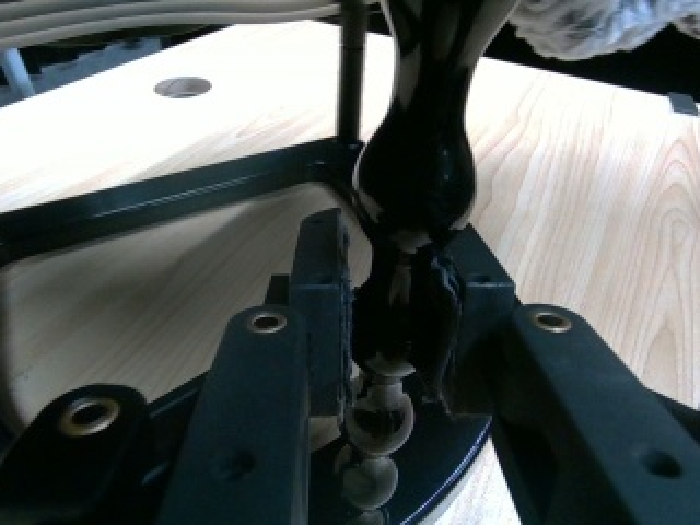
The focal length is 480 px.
1. Can you measure the surface at [125, 418] to the surface at [202, 324]? [m] A rough figure will do. Answer in a sentence.
Taking depth into account, the surface at [125, 418] and the surface at [202, 324] are 0.17 m apart.
2. Please report the distance between the lens and the surface at [125, 418]. [m] A rough figure will do. Answer in a sentence.
The camera is separated from the surface at [125, 418] by 0.06 m.
3. How far away does the surface at [447, 219] sit from the point where this was shot? [m] A rough figure will do. Answer in a sentence.
The distance from the camera to the surface at [447, 219] is 0.08 m.
